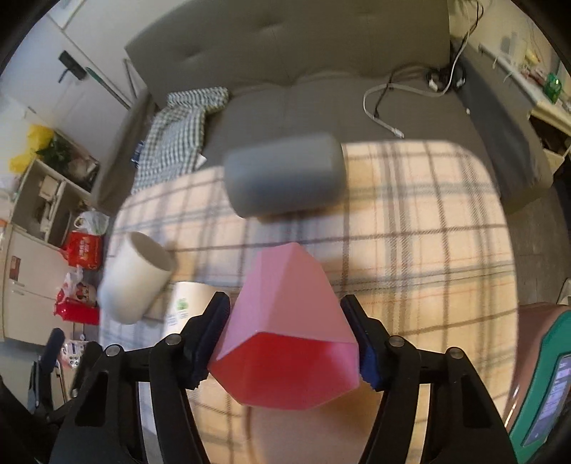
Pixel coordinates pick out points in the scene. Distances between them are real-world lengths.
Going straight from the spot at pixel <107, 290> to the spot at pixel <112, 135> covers 150.6 cm.
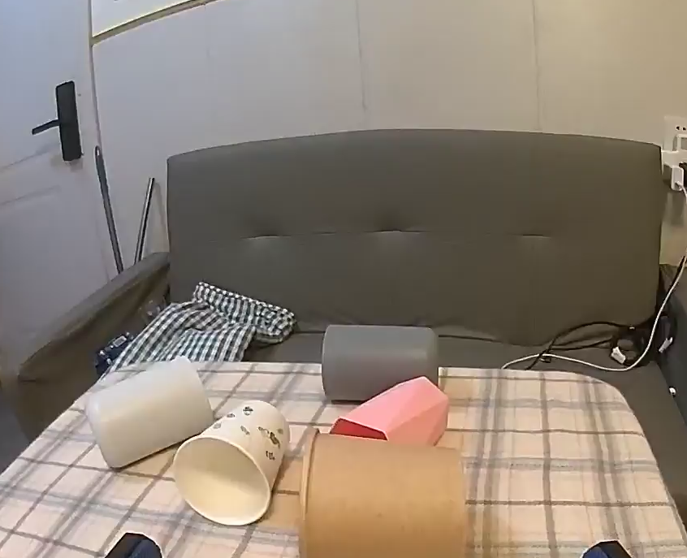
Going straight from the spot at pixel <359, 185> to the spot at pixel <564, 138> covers 44.7 cm.
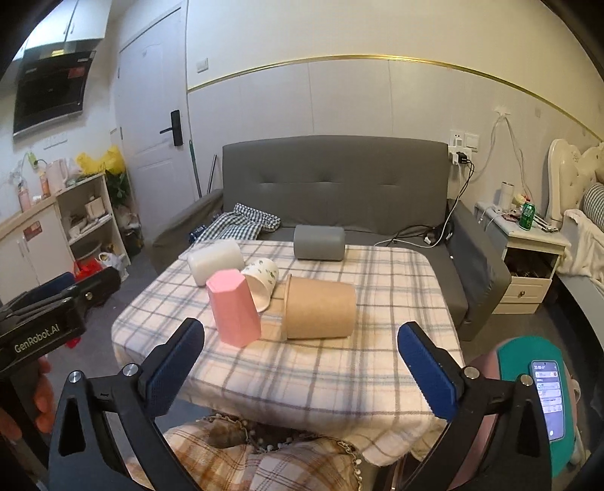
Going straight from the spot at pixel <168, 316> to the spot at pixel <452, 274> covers 88.9 cm.
